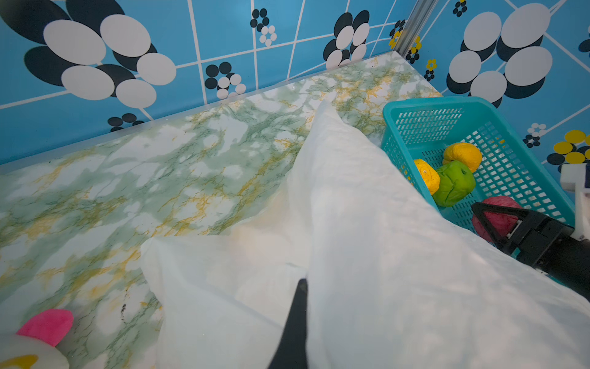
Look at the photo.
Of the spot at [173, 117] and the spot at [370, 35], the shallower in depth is the spot at [173, 117].
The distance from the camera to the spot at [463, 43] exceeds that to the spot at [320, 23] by 9.3cm.
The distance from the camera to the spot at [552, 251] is 24.6cm.
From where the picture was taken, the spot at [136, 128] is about 38.0cm away.
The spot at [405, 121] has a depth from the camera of 39.7cm.
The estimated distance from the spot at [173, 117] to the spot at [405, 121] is 44.7cm.
